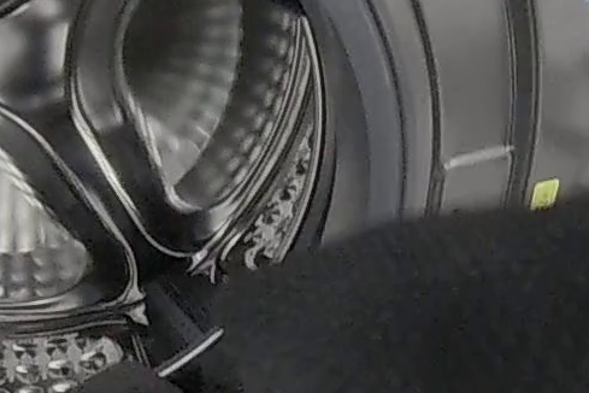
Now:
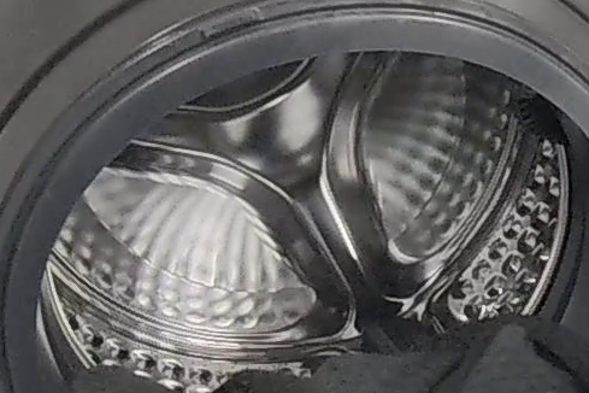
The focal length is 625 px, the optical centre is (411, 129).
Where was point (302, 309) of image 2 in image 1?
[72, 272]
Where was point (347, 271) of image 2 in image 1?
[120, 224]
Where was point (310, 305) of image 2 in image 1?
[81, 267]
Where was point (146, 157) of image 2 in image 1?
out of view
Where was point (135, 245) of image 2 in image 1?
out of view
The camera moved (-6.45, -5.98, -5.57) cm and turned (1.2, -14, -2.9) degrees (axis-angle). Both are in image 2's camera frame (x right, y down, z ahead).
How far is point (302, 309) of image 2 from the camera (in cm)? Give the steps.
Same point in image 1: (72, 272)
Lens distortion: too large to triangulate
Estimated depth ≈ 59.7 cm
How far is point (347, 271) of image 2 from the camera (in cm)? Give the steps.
Same point in image 1: (120, 224)
Lens distortion: too large to triangulate
Estimated depth ≈ 61.2 cm
